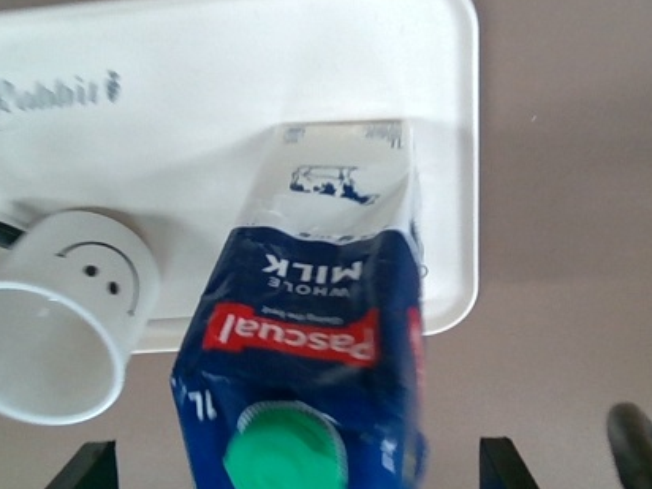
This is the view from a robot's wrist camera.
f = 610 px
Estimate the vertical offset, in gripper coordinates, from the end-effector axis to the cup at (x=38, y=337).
3.0 centimetres down
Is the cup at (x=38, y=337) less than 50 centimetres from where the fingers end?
Yes
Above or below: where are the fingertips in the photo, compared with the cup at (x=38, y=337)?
Below
